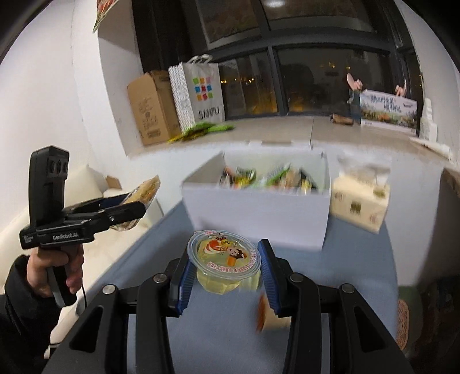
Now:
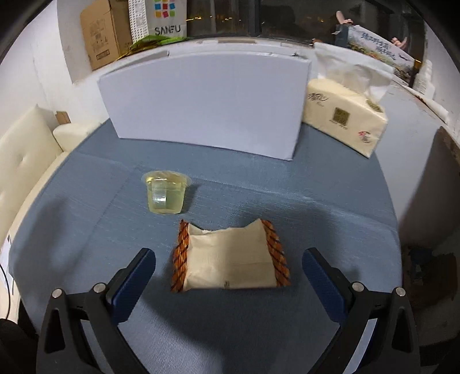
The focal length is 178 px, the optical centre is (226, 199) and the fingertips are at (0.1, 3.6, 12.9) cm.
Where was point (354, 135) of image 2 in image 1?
[366, 220]
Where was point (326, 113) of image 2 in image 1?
[346, 206]
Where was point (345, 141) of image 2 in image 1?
[360, 225]
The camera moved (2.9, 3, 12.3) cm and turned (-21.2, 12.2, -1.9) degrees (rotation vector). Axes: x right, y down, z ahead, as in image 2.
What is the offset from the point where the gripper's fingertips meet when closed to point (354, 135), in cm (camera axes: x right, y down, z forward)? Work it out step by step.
Same point in image 1: (366, 220)
Lens distortion: too large to triangulate
Estimated depth: about 19.5 cm
Right of the camera: about 18.6 cm
Down from the camera: about -9.2 cm
Offset = (right, down, depth) - fingertips = (18.6, -9.2, 19.5) - (0.1, 3.6, 12.9) = (18.5, -12.8, 6.6) cm
Is that point where the fingertips would close? no
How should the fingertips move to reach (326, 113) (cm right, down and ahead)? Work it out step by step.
Same point in image 1: (346, 206)
Lens distortion: too large to triangulate
Estimated depth: about 20.8 cm
Right of the camera: about 14.8 cm
Down from the camera: about -12.7 cm
Offset = (right, down, depth) - fingertips = (14.8, -12.7, 20.8) - (0.1, 3.6, 12.9) = (14.7, -16.3, 7.9) cm
Is that point where the fingertips would close? no
